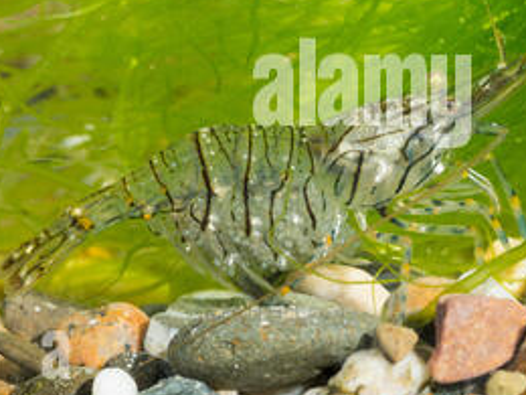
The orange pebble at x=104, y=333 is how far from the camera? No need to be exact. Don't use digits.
Four inches.

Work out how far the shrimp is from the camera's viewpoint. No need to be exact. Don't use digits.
Four inches.

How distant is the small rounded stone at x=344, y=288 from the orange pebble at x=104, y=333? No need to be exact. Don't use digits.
One inch.

